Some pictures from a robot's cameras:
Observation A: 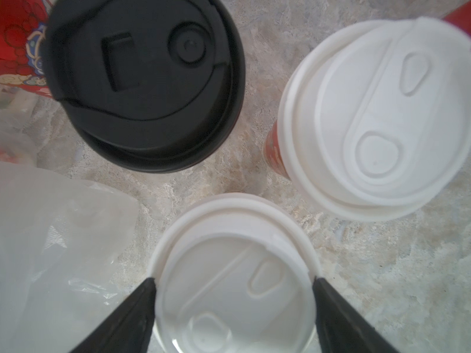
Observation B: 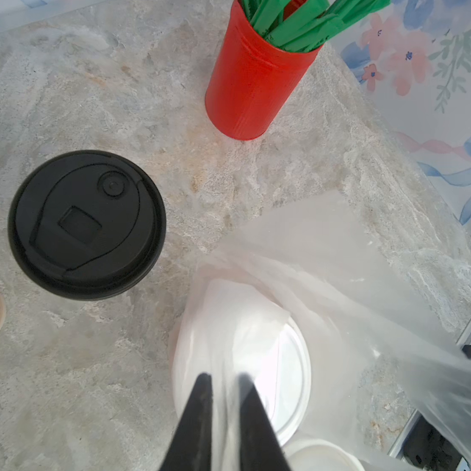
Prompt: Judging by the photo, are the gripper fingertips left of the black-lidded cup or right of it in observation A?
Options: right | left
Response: right

